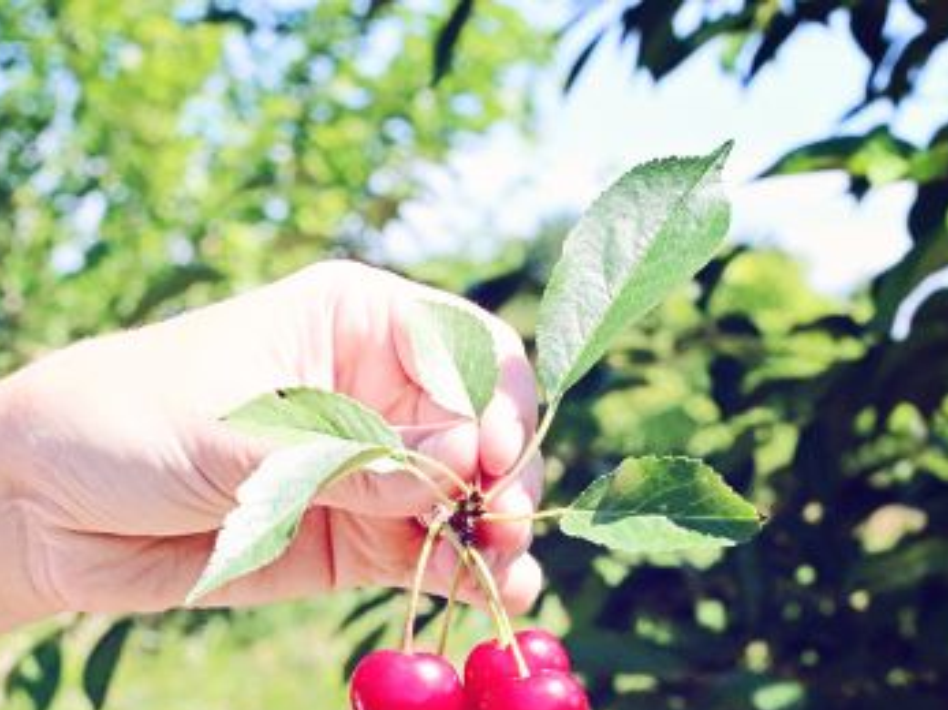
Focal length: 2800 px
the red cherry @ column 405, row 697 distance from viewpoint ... 0.49 meters
